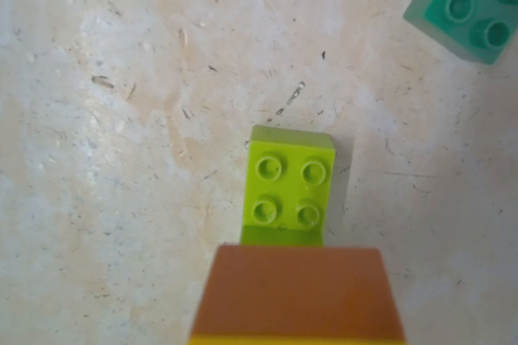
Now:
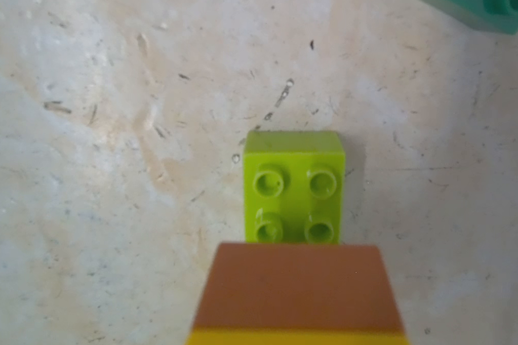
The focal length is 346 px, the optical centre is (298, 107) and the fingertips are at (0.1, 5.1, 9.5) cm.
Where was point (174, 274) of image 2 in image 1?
[180, 243]
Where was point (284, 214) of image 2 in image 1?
[279, 197]
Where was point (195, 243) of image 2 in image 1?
[202, 217]
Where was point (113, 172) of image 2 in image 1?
[140, 144]
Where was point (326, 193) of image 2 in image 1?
[316, 182]
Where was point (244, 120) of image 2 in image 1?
[259, 112]
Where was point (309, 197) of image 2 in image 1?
[301, 183]
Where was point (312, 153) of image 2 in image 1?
[308, 147]
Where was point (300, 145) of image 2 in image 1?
[299, 139]
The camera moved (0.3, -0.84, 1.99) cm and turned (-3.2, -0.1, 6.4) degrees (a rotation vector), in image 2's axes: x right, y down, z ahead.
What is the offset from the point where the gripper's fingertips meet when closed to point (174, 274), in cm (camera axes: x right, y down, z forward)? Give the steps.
In image 1: (180, 243)
Lens distortion: small
Without the rotation = (180, 243) rotated by (3.2, 0.1, -6.4) degrees = (198, 233)
Disparity in y = 233 - 274 = -41 px
Pixels from centre = 233 - 107 = 126 px
Depth = (focal length × move down - pixels from centre × move ahead) / disparity = (346 × (-0.84) - 126 × 1.99) / (-41) = (-290.64 - 250.74) / (-41) = -541.38 / (-41) = 13.2 cm
Right of the camera ≈ -4.8 cm
Down from the camera ≈ 5.9 cm
From the fingertips = (right, down, depth) - fingertips = (-4.8, 5.9, 13.2) - (0.1, 5.1, 9.5) = (-4.9, 0.8, 3.7) cm
Between the fingers? no
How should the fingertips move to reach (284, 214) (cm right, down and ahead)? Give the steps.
In image 1: (279, 197)
Lens distortion: small
Without the rotation = (279, 197) rotated by (3.2, 0.1, -6.4) degrees = (289, 178)
Disparity in y = 178 - 214 = -36 px
Pixels from centre = 178 - 107 = 71 px
Depth = (focal length × move down - pixels from centre × move ahead) / disparity = (346 × (-0.84) - 71 × 1.99) / (-36) = (-290.64 - 141.29) / (-36) = -431.93 / (-36) = 12.0 cm
Right of the camera ≈ -0.5 cm
Down from the camera ≈ 3.4 cm
From the fingertips = (right, down, depth) - fingertips = (-0.5, 3.4, 12.0) - (0.1, 5.1, 9.5) = (-0.6, -1.7, 2.5) cm
Between the fingers? no
